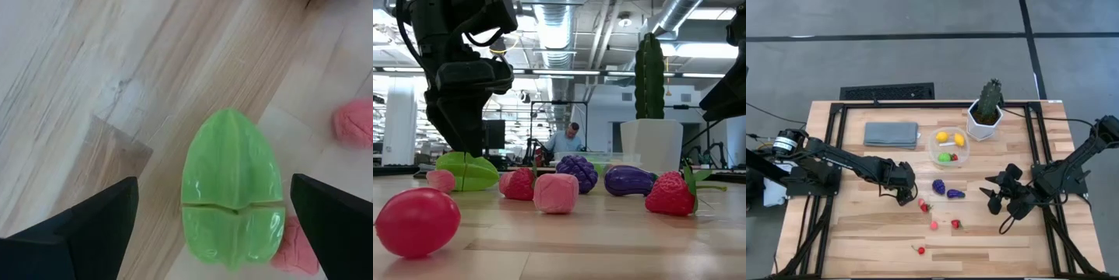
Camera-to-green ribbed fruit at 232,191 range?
around 11.0 cm
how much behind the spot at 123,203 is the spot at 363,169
around 6.4 cm
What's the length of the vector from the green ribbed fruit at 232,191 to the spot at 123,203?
around 4.7 cm
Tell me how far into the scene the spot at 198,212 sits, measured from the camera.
around 11.7 cm
